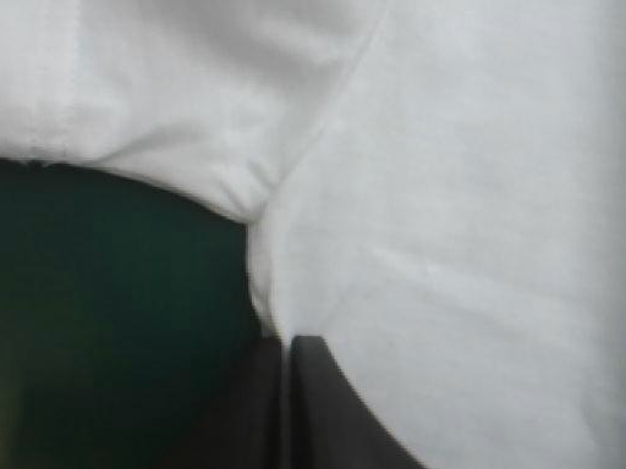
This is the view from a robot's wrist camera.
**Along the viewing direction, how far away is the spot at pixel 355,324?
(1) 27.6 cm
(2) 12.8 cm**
2

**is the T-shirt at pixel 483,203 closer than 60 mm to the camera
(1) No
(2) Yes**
1

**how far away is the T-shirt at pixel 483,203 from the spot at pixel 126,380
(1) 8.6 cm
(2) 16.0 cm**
1

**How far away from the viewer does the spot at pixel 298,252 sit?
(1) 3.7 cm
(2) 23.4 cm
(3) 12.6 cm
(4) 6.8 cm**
3

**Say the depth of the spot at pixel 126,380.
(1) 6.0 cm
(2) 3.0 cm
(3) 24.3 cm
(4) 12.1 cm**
4

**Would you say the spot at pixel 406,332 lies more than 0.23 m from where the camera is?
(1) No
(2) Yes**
1

